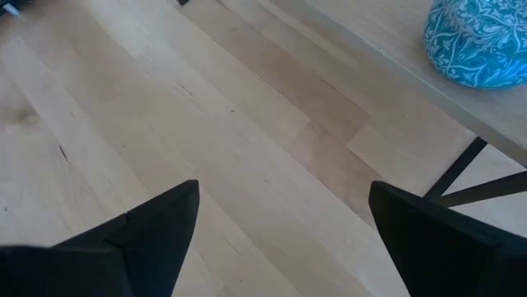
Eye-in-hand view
What translation, sideways and vertical only, points the jaws at the round light blue patterned holder at <476, 28>?
A: left 0.080 metres and up 0.064 metres B: left 0.080 metres and down 0.064 metres C: right 0.080 metres and up 0.064 metres D: right 0.080 metres and down 0.064 metres
C
How far is the round light blue patterned holder at <476, 28> beyond where the jaws currently end, along the gripper axis?
A: 0.027 metres B: 0.014 metres C: 0.004 metres D: 0.007 metres
A
